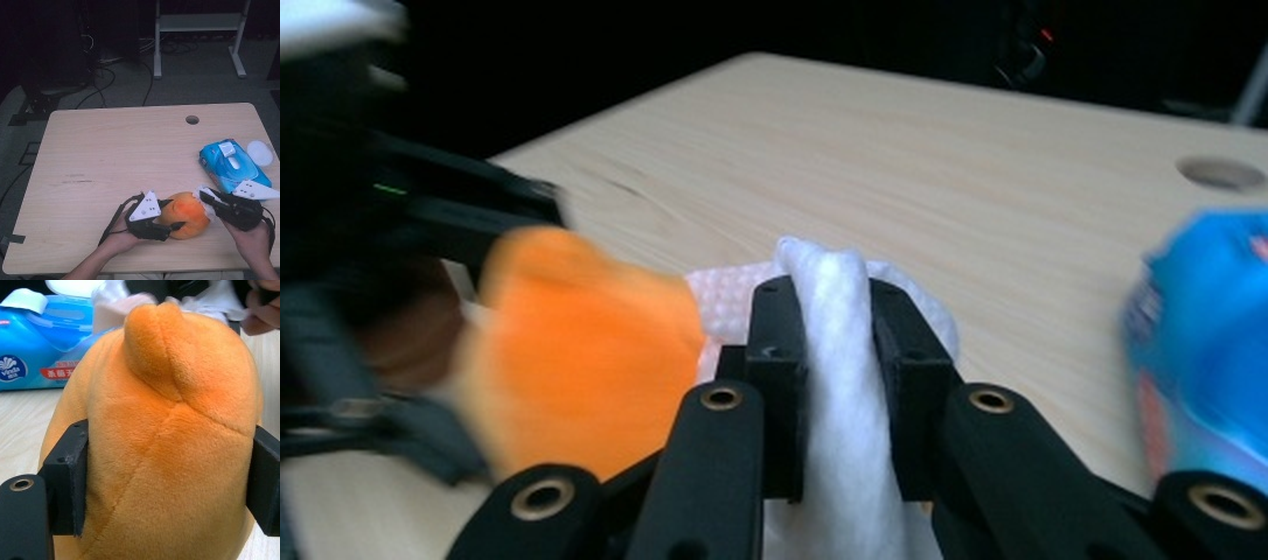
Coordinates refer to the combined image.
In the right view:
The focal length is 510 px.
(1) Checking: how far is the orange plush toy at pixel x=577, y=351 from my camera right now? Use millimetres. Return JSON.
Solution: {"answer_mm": 122}
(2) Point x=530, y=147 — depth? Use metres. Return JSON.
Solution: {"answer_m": 0.539}
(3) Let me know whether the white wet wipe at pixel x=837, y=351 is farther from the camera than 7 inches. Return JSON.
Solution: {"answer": false}
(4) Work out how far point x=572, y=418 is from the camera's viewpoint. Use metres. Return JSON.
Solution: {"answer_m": 0.119}
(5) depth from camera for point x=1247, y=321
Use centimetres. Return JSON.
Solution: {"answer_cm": 17.0}
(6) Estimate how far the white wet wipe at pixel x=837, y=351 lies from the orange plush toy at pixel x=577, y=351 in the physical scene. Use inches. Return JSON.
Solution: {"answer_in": 2.7}
